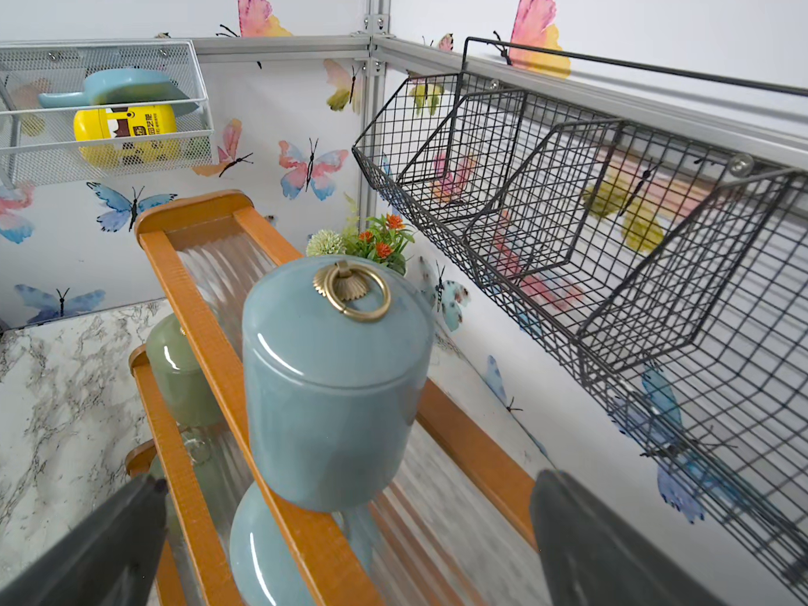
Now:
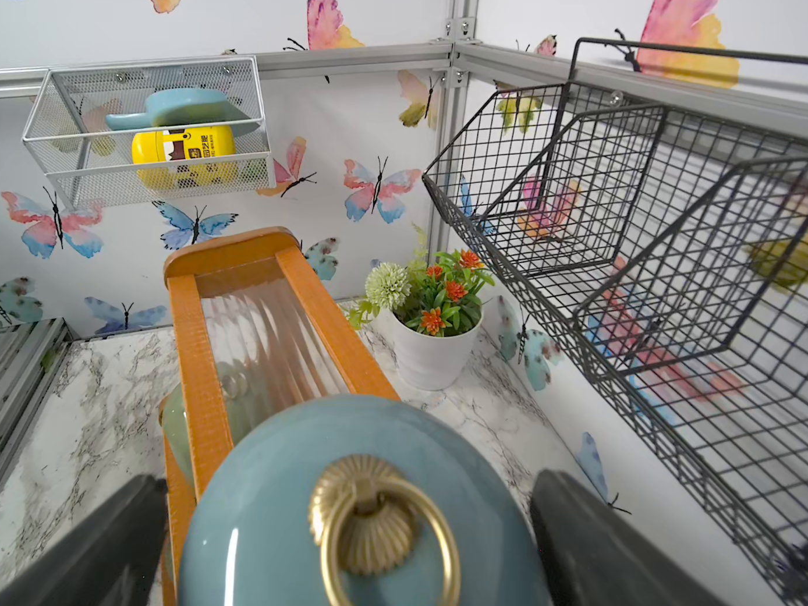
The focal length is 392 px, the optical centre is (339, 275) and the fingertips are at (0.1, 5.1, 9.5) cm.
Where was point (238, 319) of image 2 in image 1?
[206, 268]
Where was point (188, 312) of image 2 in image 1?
[166, 257]
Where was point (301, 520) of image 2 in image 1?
[310, 288]
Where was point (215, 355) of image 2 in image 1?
[196, 288]
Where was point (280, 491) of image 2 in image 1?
[291, 287]
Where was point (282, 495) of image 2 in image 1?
[292, 284]
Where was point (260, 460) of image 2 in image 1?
[275, 277]
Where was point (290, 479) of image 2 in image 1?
[296, 280]
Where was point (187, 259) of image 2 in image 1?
[156, 217]
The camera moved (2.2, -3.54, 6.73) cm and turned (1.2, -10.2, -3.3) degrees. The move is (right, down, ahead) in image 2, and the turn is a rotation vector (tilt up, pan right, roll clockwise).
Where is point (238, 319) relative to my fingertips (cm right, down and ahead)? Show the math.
Same point in image 1: (206, 268)
Lens distortion: small, but non-square pixels can throw off triangulation
Estimated depth: about 26.6 cm
Right of the camera: about -6.8 cm
Down from the camera: about 2.8 cm
Offset = (right, down, depth) - fingertips = (-6.8, 2.8, 26.6) - (0.1, 5.1, 9.5) = (-6.9, -2.3, 17.1) cm
Between the fingers? no
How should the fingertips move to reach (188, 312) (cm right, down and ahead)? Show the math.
Same point in image 1: (166, 257)
Lens distortion: small
Corrected for the turn = (166, 257) rotated by (-1.2, 10.2, 3.3) degrees = (245, 259)
Parallax in x = 245 - 188 = 57 px
Pixels from centre = 245 - 339 = -94 px
Depth = (focal length * move right - pixels from centre * move ahead) / parallax = (392 * 2.2 - (-94) * 6.73) / 57 = (862.4 - (-632.62)) / 57 = 1495.02 / 57 = 26.2 cm
Right of the camera: about -10.1 cm
Down from the camera: about 2.3 cm
Offset = (right, down, depth) - fingertips = (-10.1, 2.3, 26.2) - (0.1, 5.1, 9.5) = (-10.2, -2.8, 16.7) cm
Between the fingers? no
